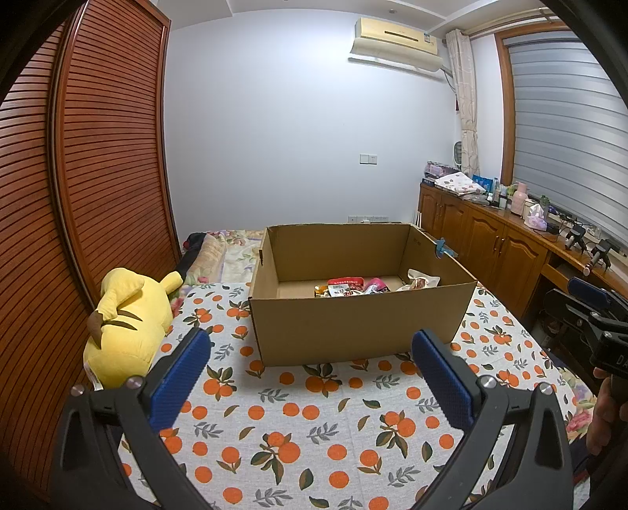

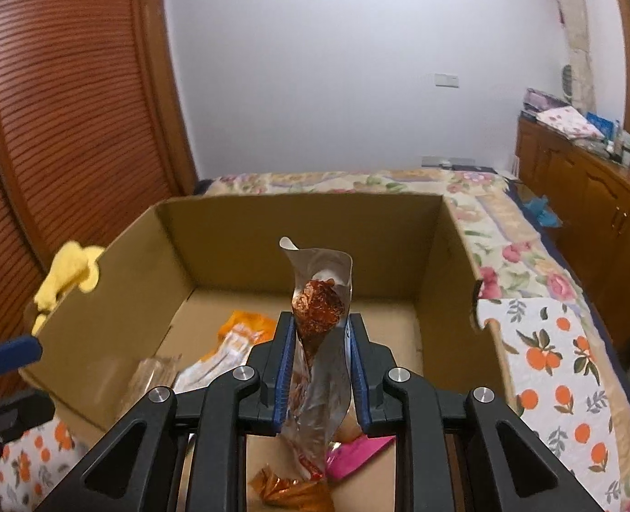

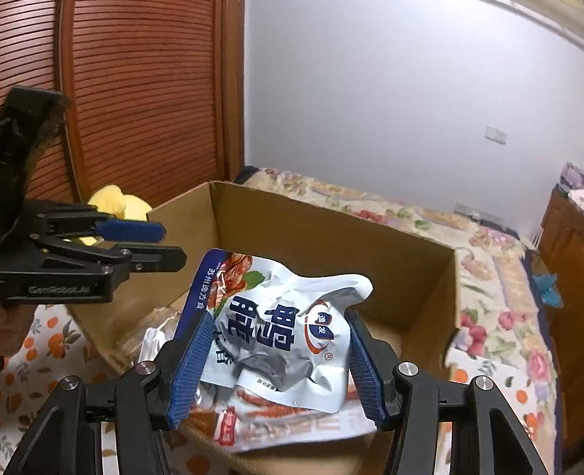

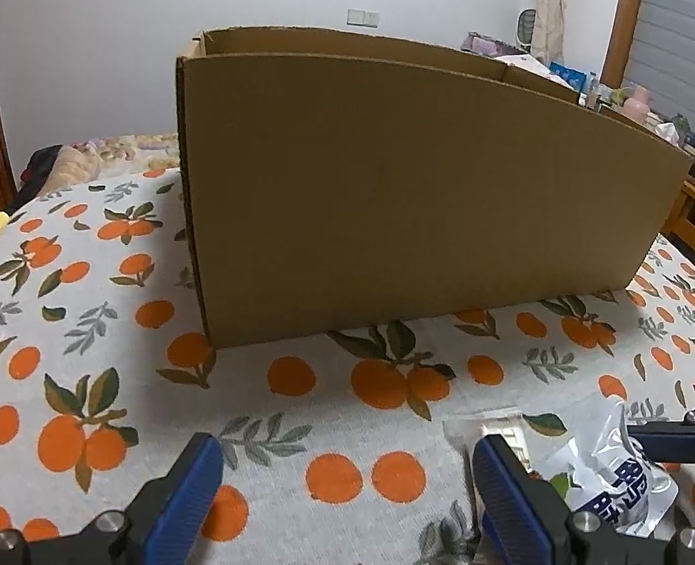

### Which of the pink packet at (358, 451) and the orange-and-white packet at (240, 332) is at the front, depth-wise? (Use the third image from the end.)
That's the pink packet.

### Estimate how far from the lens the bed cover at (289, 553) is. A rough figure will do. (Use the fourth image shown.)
That's 107 mm.

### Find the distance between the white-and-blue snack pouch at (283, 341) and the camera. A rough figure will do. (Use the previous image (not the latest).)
The white-and-blue snack pouch at (283, 341) sits about 96 mm away.

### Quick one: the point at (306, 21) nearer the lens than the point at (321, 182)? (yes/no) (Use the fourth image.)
no

